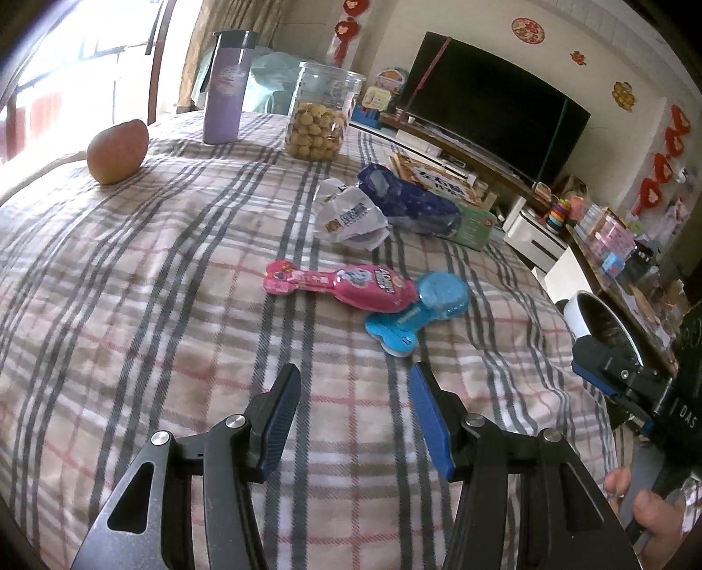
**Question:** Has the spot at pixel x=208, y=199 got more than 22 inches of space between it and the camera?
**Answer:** Nope

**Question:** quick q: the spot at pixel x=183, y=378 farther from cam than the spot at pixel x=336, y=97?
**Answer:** Nope

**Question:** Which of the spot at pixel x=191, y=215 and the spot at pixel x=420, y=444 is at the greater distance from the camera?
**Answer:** spot at pixel x=191, y=215

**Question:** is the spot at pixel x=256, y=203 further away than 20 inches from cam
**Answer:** Nope

